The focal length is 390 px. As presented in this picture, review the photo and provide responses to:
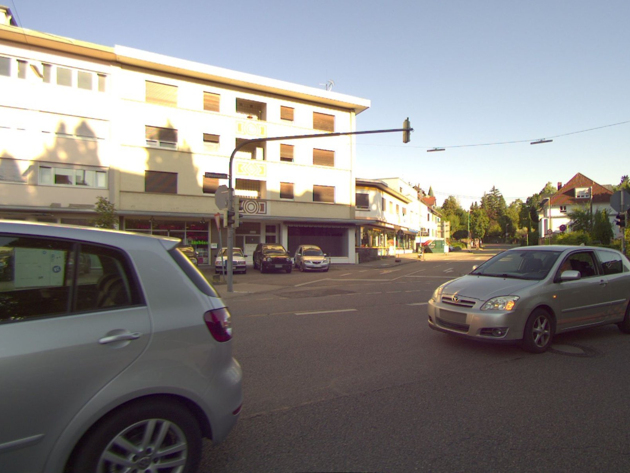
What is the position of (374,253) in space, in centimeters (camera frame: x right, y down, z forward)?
(582, 159, 3721)

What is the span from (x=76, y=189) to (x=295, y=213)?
44.9 ft

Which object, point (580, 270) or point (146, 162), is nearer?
point (580, 270)

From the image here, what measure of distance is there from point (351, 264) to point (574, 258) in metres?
21.6

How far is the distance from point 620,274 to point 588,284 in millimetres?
1012

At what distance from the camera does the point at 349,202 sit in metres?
31.6

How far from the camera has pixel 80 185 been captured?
23874 millimetres

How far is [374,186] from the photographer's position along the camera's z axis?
125 ft

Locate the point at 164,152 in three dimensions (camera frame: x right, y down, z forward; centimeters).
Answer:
(-966, -520, 2580)

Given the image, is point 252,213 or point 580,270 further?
point 252,213

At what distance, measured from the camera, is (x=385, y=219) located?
1661 inches

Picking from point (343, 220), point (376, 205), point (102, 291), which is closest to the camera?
point (102, 291)

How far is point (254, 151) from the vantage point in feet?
95.0

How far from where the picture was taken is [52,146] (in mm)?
23332

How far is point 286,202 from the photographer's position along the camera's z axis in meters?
29.3

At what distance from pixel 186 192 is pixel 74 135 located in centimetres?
677

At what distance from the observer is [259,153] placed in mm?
29068

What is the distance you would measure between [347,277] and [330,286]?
3879 mm

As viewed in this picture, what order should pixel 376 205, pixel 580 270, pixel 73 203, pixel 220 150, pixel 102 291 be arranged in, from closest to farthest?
pixel 102 291, pixel 580 270, pixel 73 203, pixel 220 150, pixel 376 205

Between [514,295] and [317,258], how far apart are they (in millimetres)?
18917

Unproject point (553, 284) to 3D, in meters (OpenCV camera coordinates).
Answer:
(3.44, 0.67, 5.36)

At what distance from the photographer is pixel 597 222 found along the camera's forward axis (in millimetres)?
39733

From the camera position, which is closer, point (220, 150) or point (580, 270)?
point (580, 270)
